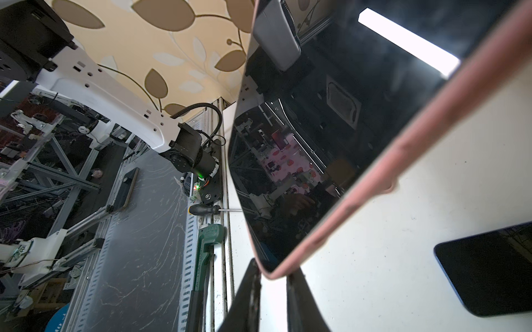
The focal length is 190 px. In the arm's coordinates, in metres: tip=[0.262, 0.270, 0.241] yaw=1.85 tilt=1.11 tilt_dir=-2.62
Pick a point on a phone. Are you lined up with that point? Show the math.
Phone: at (485, 262)
Going straight down, the gripper lands at: (339, 284)
Gap right in the picture ~ 0.168 m
Gap up in the picture ~ 0.017 m
Picture right, in the arm's axes = (cos(yaw), sin(yaw)) = (cos(1.85), sin(1.85)) = (-0.276, 0.961)
Picture up, in the arm's axes = (-sin(yaw), cos(yaw)) = (-0.961, -0.276)
Move = gap right * picture right + gap up * picture up = 0.168 * (-0.276, 0.961) + 0.017 * (-0.961, -0.276) = (-0.063, 0.157) m
New position = tip + move = (0.262, 0.270) + (-0.063, 0.157) = (0.199, 0.427) m
Length of the move = sqrt((-0.063)**2 + 0.157**2) = 0.169 m
Lined up (within 0.02 m)? 0.169 >= 0.02, so no
